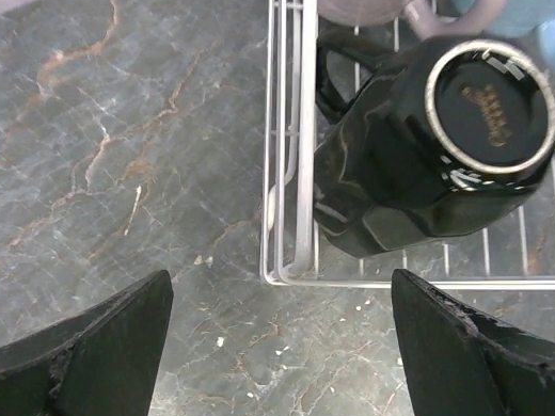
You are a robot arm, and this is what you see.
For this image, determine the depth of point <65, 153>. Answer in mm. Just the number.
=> 272
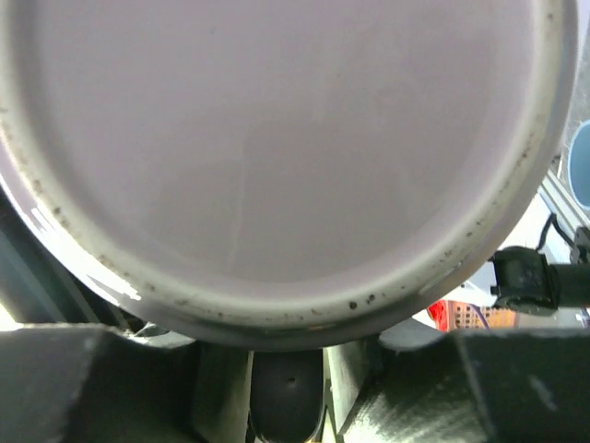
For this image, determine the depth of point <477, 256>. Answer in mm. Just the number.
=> 61
